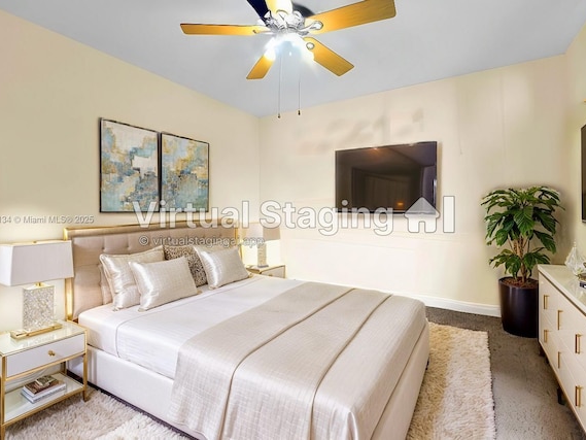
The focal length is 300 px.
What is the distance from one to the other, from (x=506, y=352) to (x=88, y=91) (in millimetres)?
4304

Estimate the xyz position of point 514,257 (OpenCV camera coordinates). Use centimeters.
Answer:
(219, 37, 297)

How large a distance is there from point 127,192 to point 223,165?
4.88 ft

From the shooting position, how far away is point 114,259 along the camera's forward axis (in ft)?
8.13

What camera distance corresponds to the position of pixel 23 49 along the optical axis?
7.39 ft

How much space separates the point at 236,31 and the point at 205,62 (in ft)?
3.67

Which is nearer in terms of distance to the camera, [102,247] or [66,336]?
[66,336]

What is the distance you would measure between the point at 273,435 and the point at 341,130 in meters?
3.80

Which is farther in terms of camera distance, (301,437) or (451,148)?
(451,148)

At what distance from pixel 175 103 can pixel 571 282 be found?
12.8 feet

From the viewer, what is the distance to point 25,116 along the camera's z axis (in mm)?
2254

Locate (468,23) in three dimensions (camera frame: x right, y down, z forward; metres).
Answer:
(1.42, -1.59, 2.43)

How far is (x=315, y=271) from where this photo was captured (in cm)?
458

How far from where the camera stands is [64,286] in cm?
241

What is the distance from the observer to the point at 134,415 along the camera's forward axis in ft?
6.27

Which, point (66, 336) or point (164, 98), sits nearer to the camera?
point (66, 336)

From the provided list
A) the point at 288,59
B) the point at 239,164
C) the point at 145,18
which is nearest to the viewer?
the point at 145,18

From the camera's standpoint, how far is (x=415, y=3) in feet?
7.16

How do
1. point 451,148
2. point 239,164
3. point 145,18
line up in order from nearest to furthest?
point 145,18 < point 451,148 < point 239,164

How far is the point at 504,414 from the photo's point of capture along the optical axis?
1890 mm

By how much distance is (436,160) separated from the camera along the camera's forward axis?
364 cm

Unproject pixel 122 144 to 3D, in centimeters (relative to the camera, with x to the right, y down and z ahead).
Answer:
(-162, -71, 288)

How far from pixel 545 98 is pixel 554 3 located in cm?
118
